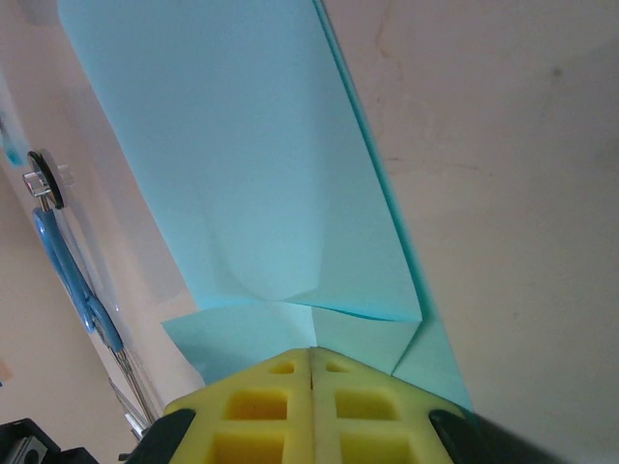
The z-distance from the camera to the surface at (59, 329) is 61.4 cm.
The offset in depth of the surface at (97, 272) relative to the surface at (328, 300) is 21.1 cm.
The actual distance between the surface at (328, 300) and the surface at (403, 429) is close to 2.9 cm.
The camera's distance to the surface at (187, 247) comes out to 13.0 cm.
The surface at (403, 429) appears at a camera distance of 5.9 cm.
A straight line from the surface at (159, 147) to the surface at (59, 329) would be 64.3 cm long.
The z-distance from the camera to the surface at (159, 147) is 11.4 cm.
The range from the camera to the surface at (312, 373) is 7.7 cm.
